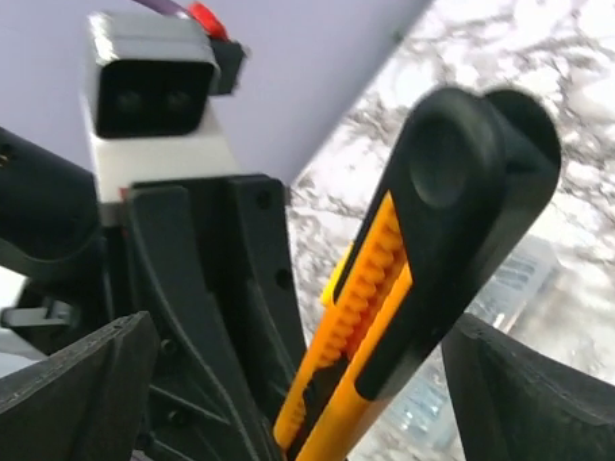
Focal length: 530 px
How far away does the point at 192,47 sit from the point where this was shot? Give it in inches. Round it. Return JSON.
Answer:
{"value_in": 8}
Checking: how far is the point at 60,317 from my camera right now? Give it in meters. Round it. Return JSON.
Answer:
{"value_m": 0.30}
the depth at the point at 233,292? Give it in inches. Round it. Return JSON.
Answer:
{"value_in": 8}
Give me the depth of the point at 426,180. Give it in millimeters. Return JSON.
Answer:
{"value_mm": 85}
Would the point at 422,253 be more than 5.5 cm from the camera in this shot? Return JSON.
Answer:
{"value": true}
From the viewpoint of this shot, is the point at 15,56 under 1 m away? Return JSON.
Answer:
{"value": true}
